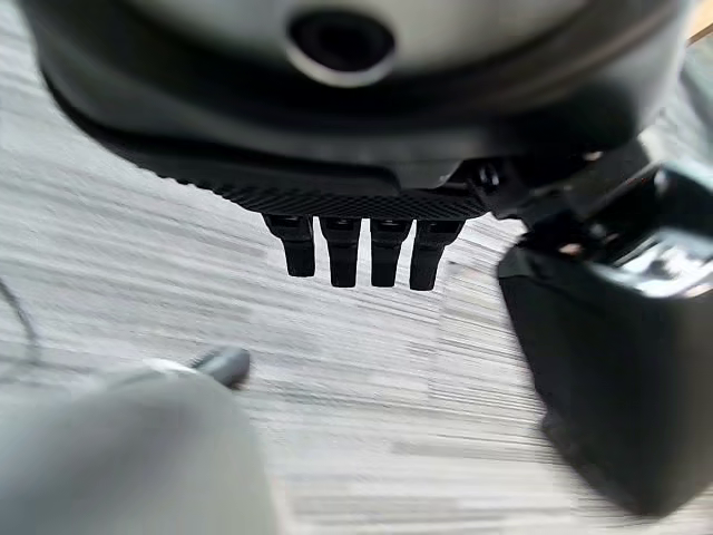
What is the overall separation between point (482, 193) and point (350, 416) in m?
0.630

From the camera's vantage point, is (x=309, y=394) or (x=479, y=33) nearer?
(x=479, y=33)

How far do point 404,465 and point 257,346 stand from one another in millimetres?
379

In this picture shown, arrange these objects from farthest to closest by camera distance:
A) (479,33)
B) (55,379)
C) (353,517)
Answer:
(353,517) → (55,379) → (479,33)

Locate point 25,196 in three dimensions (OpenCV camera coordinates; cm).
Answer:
(-48.1, -11.6, 46.3)

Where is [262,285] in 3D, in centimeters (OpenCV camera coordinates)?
(-19.2, 0.9, 58.6)

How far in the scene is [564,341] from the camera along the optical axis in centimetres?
7.0

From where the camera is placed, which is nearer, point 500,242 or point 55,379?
point 55,379

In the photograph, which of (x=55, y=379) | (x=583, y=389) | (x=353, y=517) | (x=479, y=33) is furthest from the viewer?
(x=353, y=517)

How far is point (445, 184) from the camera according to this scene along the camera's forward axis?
0.075 metres

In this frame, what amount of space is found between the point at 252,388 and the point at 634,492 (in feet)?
1.844

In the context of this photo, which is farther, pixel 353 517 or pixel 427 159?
pixel 353 517

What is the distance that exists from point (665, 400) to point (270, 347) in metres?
0.575

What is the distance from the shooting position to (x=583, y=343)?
0.219 feet

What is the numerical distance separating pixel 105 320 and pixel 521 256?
0.579 meters

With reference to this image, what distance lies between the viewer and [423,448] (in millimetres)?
697

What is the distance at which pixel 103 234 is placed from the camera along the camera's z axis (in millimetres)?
494

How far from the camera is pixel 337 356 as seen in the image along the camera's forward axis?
63.3 centimetres

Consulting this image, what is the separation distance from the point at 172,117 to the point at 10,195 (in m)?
0.622

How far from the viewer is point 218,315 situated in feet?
1.794

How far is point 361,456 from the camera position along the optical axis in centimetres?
63.7

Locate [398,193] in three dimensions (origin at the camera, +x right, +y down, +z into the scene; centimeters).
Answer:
(0.6, -1.9, 7.6)

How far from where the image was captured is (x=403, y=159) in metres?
0.061
